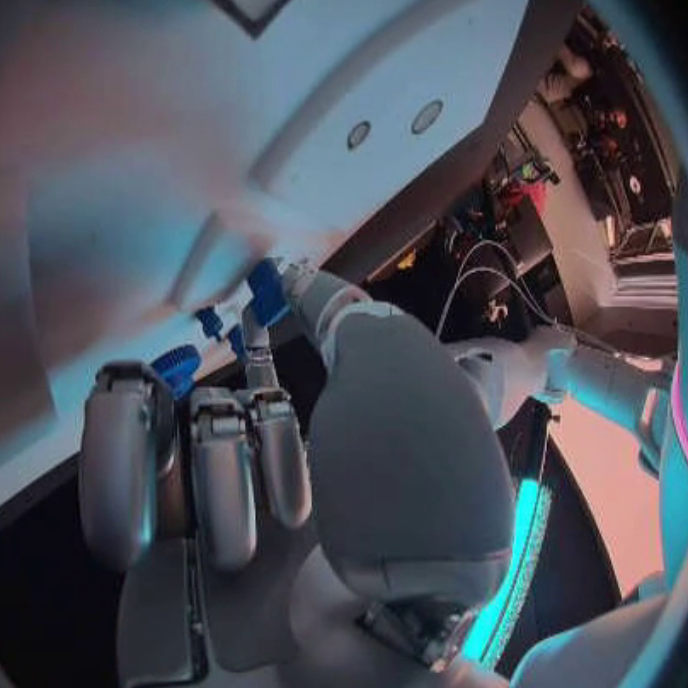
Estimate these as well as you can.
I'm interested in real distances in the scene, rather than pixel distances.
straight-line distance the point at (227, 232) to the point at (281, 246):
4.9 cm.
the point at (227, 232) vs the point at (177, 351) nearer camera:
The point at (227, 232).
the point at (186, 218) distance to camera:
6.5 cm.
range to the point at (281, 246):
13.3 cm.
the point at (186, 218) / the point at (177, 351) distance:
10.9 cm.
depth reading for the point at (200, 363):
16.9 cm.
